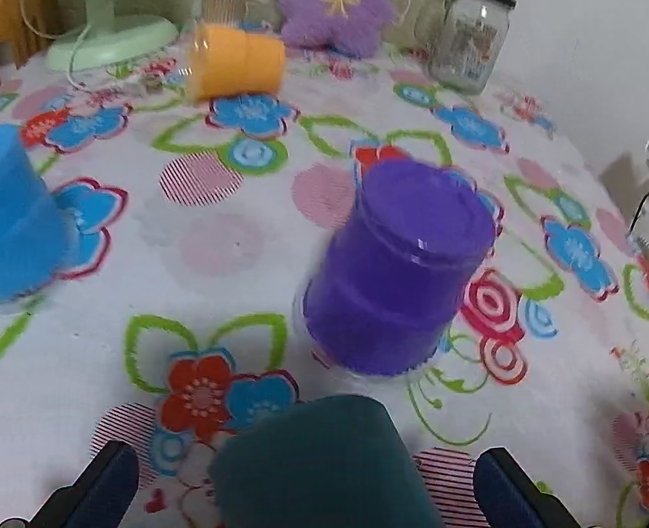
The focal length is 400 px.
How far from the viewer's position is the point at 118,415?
0.146 m

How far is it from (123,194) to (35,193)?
0.077 meters

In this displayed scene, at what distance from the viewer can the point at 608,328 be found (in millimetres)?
236

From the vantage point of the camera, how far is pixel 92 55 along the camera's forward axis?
1.190ft

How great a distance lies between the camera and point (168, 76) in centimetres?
35.6

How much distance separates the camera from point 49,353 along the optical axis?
0.157m

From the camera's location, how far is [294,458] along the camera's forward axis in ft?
0.326

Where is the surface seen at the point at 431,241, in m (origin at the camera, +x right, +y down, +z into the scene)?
(0.035, -0.008, 0.130)

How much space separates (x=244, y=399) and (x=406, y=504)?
0.302ft

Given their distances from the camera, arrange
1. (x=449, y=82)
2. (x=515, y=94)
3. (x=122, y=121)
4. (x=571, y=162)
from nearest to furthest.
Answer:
(x=122, y=121)
(x=571, y=162)
(x=449, y=82)
(x=515, y=94)

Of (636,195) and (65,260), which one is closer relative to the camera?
(65,260)

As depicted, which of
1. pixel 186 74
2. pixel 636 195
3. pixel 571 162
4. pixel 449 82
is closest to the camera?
pixel 186 74

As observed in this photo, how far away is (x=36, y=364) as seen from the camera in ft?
0.498

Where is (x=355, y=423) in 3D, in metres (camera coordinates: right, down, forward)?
(0.009, 0.045, 0.107)

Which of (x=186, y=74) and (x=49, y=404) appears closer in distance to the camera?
(x=49, y=404)

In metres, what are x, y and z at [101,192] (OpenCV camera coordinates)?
(-0.143, -0.052, 0.232)

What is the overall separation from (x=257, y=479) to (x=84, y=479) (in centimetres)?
4.8

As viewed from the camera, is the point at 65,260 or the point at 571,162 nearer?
the point at 65,260

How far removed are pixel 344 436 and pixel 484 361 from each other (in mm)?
124

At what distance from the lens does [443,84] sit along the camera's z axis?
44.8 centimetres

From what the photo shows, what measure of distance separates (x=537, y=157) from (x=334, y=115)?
0.729 feet

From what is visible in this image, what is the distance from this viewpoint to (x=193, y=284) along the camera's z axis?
197 millimetres

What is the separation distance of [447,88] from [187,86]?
299mm
